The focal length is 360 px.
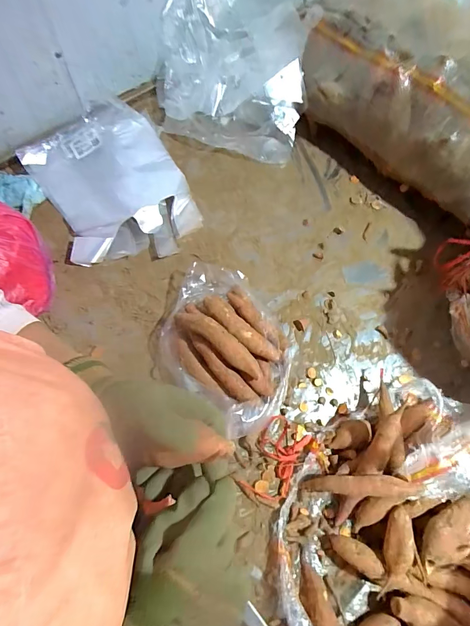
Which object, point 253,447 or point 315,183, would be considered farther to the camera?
point 315,183

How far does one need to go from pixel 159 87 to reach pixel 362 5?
42.4cm

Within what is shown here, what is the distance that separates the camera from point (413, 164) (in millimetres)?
661

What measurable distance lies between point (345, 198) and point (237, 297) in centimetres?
34.3

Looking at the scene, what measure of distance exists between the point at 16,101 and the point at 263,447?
723 mm

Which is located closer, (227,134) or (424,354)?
(424,354)

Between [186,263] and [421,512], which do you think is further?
[186,263]

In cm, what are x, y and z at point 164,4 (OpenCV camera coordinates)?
(-13.2, -58.0, 66.9)

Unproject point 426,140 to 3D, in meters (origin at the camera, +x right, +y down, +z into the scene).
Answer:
(0.336, -0.302, 0.623)

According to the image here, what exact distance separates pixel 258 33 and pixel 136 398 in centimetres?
83.7

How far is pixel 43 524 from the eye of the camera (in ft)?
0.74

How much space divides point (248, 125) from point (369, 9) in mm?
291

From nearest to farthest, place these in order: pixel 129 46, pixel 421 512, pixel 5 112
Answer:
pixel 421 512
pixel 5 112
pixel 129 46

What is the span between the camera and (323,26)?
0.69 meters

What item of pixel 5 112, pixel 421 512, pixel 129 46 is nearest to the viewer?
pixel 421 512

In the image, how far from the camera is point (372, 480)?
0.48 meters

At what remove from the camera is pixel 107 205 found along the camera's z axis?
2.130 feet

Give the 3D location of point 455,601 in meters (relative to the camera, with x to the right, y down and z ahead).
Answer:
(0.295, 0.386, 0.476)

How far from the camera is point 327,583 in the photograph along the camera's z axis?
488mm

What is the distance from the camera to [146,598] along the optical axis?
0.837 ft

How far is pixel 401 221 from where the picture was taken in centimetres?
73.8

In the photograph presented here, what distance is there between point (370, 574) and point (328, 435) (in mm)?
177

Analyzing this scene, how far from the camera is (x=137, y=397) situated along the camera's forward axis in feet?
1.12
